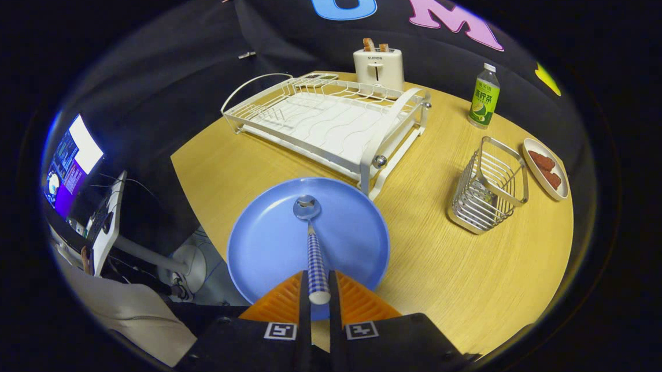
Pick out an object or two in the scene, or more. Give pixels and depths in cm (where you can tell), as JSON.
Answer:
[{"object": "plate", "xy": [270, 242], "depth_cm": 22.1}, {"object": "spoon", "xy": [313, 237]}, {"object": "table", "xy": [466, 271], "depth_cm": 16.1}]

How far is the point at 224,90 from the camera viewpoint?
72.3 centimetres

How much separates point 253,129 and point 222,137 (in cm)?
10.1

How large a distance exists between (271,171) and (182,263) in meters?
1.124

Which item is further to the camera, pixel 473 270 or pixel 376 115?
pixel 376 115

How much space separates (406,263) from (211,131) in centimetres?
60.0

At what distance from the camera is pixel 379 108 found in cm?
37.9

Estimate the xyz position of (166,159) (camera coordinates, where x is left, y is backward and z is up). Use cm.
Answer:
(80.8, -66.9, 17.1)

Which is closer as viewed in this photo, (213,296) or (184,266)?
(213,296)

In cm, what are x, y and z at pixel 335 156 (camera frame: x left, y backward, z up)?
(-0.6, -22.4, 4.0)

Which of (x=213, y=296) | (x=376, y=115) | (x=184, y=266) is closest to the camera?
(x=376, y=115)

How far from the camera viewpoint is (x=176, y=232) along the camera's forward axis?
2.822 ft

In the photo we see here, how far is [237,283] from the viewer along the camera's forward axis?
0.167m

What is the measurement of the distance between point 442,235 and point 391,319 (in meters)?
0.178

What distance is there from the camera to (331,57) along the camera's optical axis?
0.659m

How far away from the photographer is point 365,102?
0.397 meters

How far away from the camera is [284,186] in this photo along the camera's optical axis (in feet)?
0.819

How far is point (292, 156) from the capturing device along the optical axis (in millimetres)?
332
